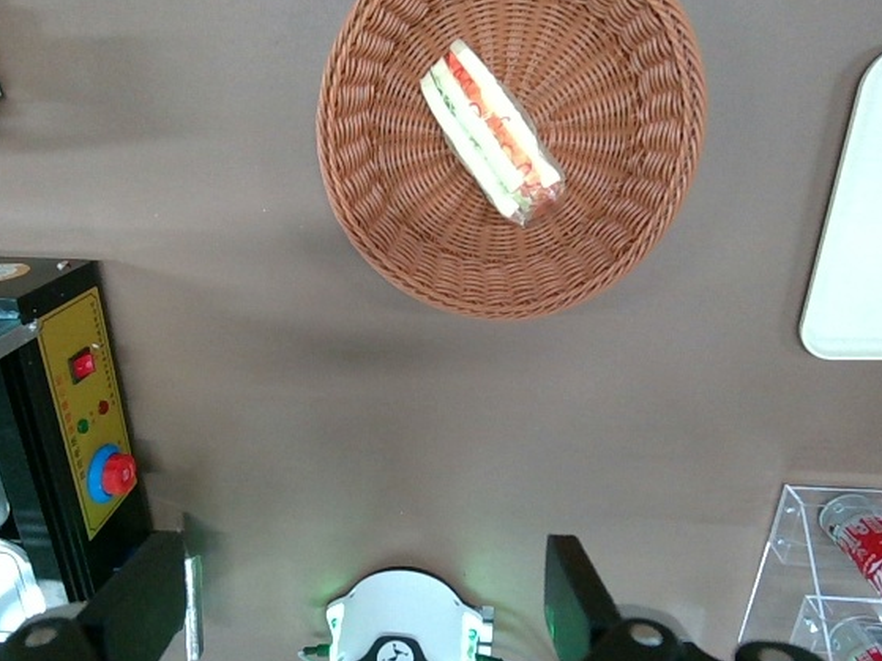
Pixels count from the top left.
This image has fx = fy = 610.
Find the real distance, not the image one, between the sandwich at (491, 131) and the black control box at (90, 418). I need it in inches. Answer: 17.7 in
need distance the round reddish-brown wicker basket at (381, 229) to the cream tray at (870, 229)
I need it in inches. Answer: 16.5 in
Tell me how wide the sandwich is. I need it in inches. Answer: 2.0 in
